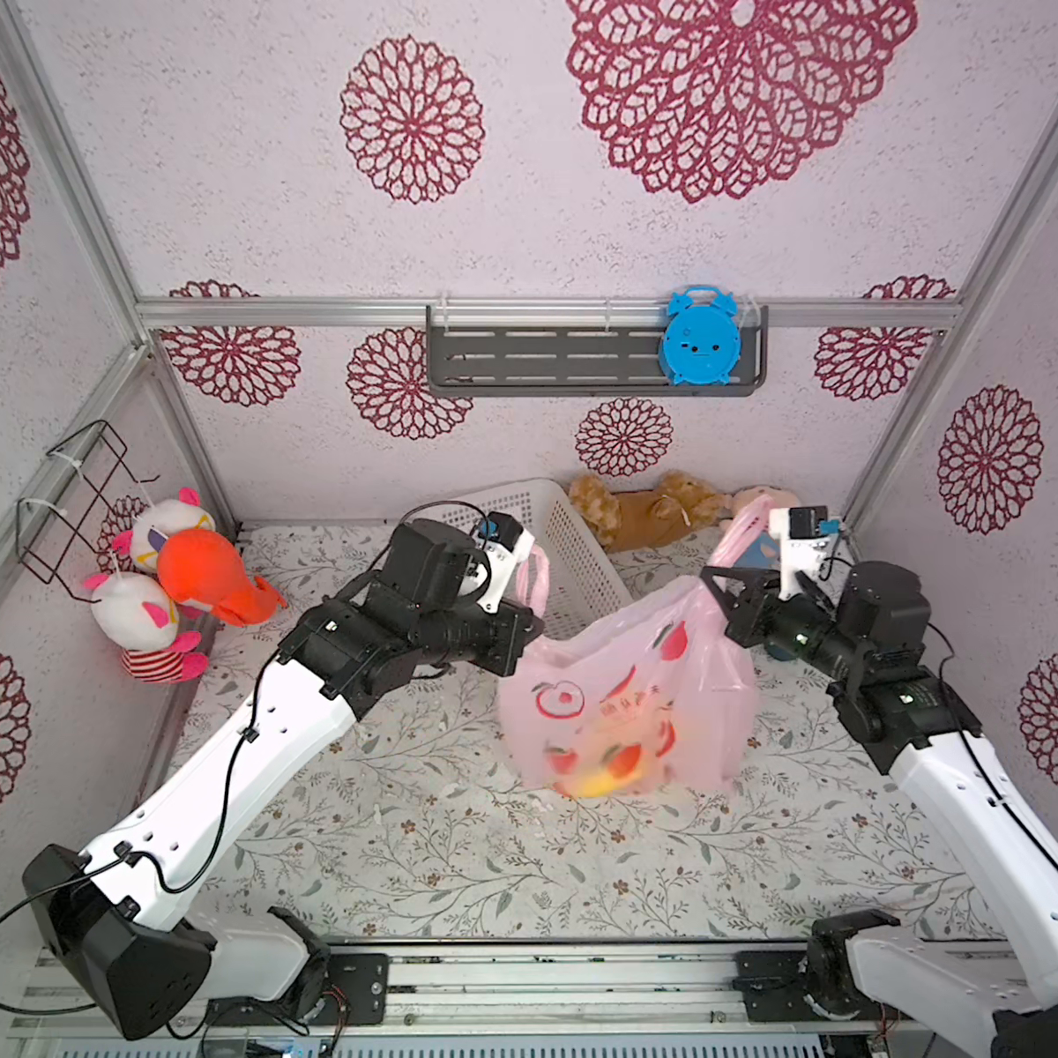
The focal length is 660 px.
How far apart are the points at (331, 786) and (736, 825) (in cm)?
55.6
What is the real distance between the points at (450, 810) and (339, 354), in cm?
70.0
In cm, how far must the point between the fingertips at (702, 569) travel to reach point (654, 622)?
7.9
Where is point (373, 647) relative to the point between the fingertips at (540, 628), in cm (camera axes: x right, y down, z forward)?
-13.2, -0.1, -22.9
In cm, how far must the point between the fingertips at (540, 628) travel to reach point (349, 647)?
27.1
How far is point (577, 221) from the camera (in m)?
0.87
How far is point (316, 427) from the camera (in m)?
1.12
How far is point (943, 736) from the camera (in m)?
0.52
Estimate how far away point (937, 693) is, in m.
0.55
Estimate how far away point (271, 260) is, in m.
0.90
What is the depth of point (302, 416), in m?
1.10
